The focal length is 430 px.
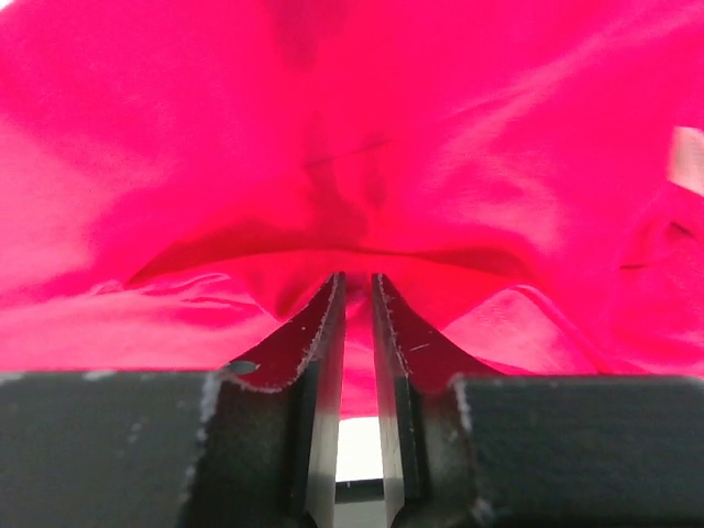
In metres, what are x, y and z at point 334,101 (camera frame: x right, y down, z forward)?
(-0.007, -0.051, 0.133)

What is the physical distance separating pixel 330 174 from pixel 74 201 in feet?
0.303

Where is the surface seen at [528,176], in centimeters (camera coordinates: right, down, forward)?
(5.9, -3.1, 14.8)

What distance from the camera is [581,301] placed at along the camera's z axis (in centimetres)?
16.8

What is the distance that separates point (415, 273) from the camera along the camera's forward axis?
0.543 ft

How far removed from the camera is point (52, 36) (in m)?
0.121

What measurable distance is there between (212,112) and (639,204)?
14.7 centimetres

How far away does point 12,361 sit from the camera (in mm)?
200

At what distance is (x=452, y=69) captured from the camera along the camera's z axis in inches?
4.97

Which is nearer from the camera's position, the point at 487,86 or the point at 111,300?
the point at 487,86

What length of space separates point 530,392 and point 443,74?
117 millimetres

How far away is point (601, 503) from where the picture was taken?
0.092ft

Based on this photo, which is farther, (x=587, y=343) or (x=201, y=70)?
(x=587, y=343)

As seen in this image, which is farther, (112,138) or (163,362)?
(163,362)

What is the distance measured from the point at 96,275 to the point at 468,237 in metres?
0.147

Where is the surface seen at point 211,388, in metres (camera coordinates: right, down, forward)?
(-0.011, 0.009, 0.033)

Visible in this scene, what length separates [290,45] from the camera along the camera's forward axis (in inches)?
4.84

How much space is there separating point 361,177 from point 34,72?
0.103m

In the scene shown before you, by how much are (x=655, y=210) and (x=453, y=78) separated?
8.7 centimetres

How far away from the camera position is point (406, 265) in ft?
0.540

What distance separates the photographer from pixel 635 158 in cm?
14.1
